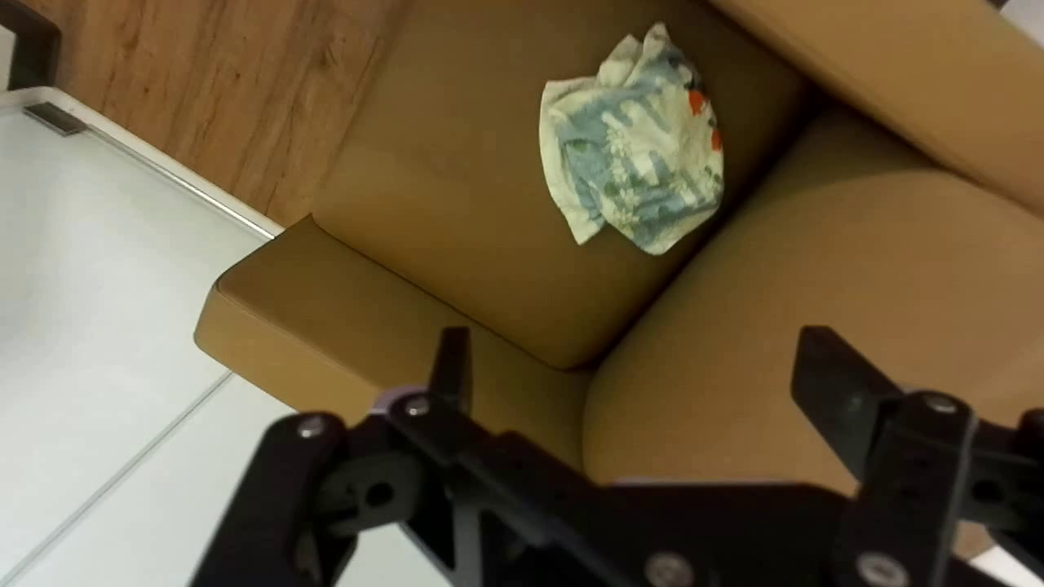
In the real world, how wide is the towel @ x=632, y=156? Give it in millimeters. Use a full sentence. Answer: Side to side, the width of the towel @ x=632, y=156 is about 226 mm.
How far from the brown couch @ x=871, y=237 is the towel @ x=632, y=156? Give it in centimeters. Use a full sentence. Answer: Going straight from the towel @ x=632, y=156 to the brown couch @ x=871, y=237 covers 28.7 cm.
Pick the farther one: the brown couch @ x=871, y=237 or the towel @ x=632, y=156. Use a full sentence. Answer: Of the brown couch @ x=871, y=237 and the towel @ x=632, y=156, the camera is farther from the towel.
